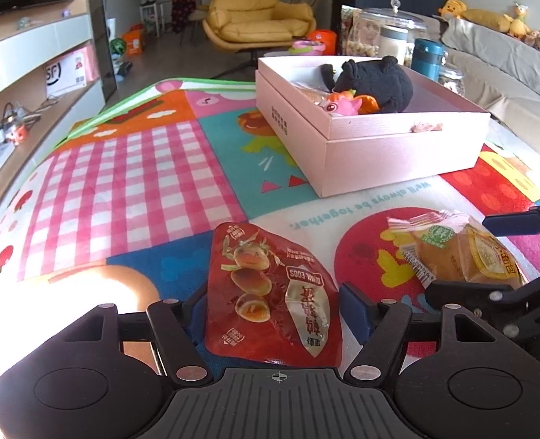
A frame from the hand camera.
Operator: How far does the point at (82, 162) lie from the point of view of this shot, in cm? Digits only.
Robot: 27.3
Operator: I'd like to know which is nearer the camera: the pink cardboard box seen at (391, 153) or the point at (416, 348).
Robot: point at (416, 348)
Operator: Work out how far the colourful play mat seen at (151, 177) is from the camera's viewpoint. In cm, please. Digits only.
Robot: 25.4
Operator: Tell me how far it is between the colourful play mat seen at (151, 177) and the pink cardboard box seen at (391, 153). In cm, please. Digits only.
Robot: 21.0
Operator: how far the point at (476, 144) from the point at (416, 348)
In cm, please. Digits only.
Robot: 23.3
Operator: Any idea how far the point at (372, 265) is from the point at (82, 162), in cm? Digits only.
Robot: 30.1
Operator: Is the point at (139, 207) nearer than 10 cm to the camera or not?
Robot: Nope.
